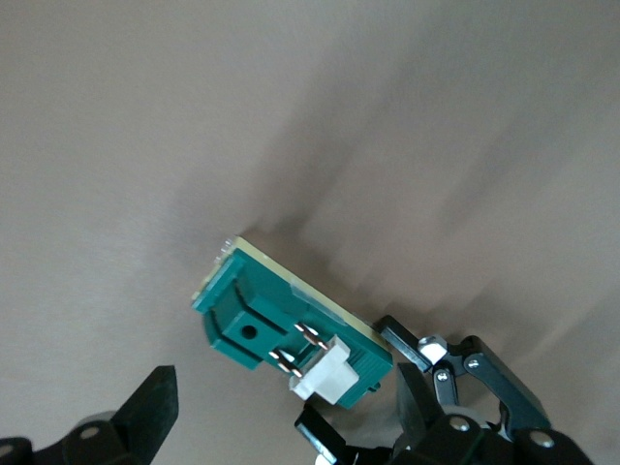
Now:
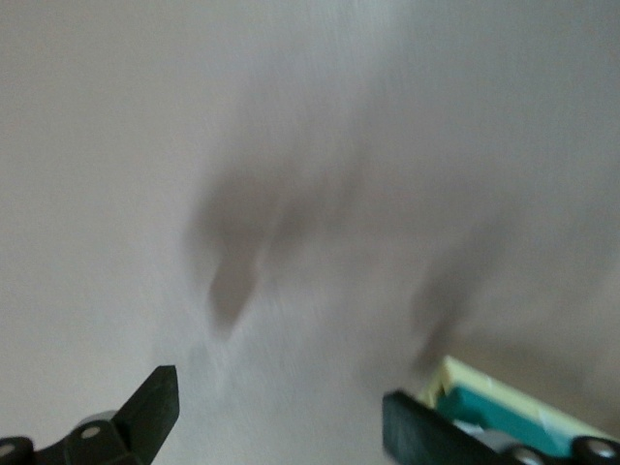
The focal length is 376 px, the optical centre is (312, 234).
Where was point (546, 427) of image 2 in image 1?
[291, 286]
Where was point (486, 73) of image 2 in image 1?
[277, 35]
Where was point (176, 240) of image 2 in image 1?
[35, 112]
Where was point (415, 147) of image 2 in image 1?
[226, 77]
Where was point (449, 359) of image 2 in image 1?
[241, 239]
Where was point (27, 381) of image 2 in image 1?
out of view
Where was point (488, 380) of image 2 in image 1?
[262, 255]
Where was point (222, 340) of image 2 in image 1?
[67, 203]
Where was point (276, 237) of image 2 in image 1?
[119, 125]
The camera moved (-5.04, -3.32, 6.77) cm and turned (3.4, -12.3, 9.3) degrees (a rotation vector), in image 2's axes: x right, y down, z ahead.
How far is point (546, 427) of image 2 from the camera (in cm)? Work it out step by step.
In image 1: (291, 286)
Lens distortion: small
With the camera's turn undone = (291, 286) rotated by (-3.4, 12.3, -9.3) degrees = (383, 306)
Parallax in x = 383 - 546 = -163 px
Pixels from centre = 383 - 312 = 71 px
Depth = (focal length * move right - pixels from centre * move ahead) / parallax = (376 * (-5.04) - 71 * 6.77) / (-163) = (-1895.04 - 480.67) / (-163) = -2375.71 / (-163) = 14.6 cm
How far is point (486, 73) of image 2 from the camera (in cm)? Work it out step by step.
In image 1: (277, 35)
Lens distortion: small
With the camera's turn undone = (277, 35) rotated by (-3.4, 12.3, -9.3) degrees = (329, 65)
Parallax in x = 329 - 486 = -157 px
Pixels from centre = 329 - 312 = 17 px
Depth = (focal length * move right - pixels from centre * move ahead) / parallax = (376 * (-5.04) - 17 * 6.77) / (-157) = (-1895.04 - 115.09) / (-157) = -2010.13 / (-157) = 12.8 cm
